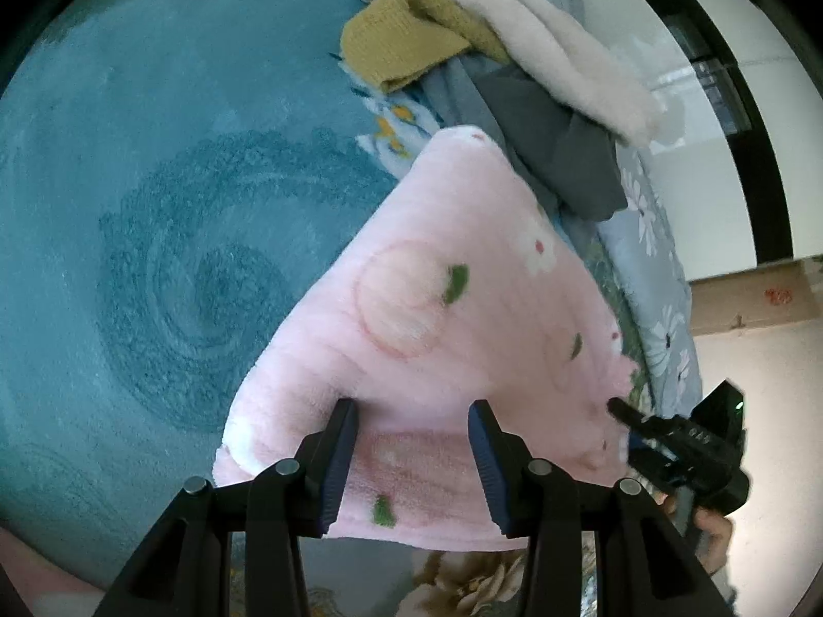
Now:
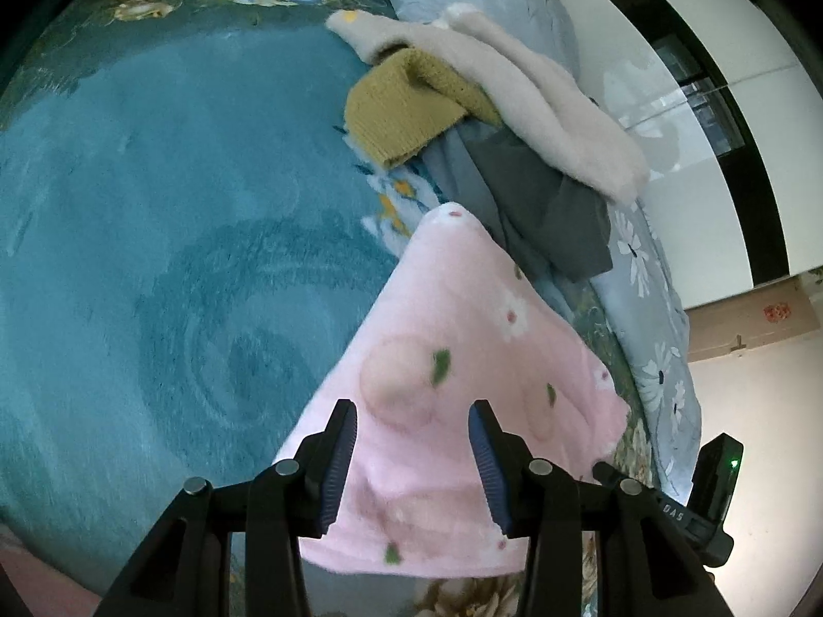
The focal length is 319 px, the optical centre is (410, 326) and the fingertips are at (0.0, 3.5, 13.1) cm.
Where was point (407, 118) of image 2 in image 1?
[408, 45]
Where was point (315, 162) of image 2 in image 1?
[307, 85]
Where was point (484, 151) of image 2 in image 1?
[490, 83]
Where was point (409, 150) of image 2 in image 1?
[409, 74]
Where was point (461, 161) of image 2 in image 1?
[466, 91]
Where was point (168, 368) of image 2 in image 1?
[127, 288]
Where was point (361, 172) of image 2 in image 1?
[356, 95]
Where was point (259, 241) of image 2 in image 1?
[240, 153]
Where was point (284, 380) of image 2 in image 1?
[259, 300]
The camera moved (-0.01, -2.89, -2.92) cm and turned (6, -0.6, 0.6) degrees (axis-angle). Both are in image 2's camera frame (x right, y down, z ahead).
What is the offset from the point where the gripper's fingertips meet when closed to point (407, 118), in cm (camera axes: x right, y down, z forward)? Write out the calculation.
In image 1: (408, 45)
Lens distortion: too large to triangulate
Depth ≈ 25.1 cm
Right of the camera ≈ -0.2 cm
Down from the camera ≈ -19.4 cm
Offset = (right, down, depth) − fingertips = (-0.2, -19.4, 25.1) − (0.0, 3.5, 13.1) = (-0.2, -22.9, 12.0) cm
Between the fingers? no
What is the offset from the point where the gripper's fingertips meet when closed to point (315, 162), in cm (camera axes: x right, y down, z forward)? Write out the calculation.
In image 1: (307, 85)
Lens distortion: too large to triangulate
Depth ≈ 22.6 cm
Right of the camera ≈ -7.7 cm
Down from the camera ≈ -13.3 cm
Offset = (right, down, depth) − fingertips = (-7.7, -13.3, 22.6) − (0.0, 3.5, 13.1) = (-7.7, -16.8, 9.5) cm
Between the fingers? no
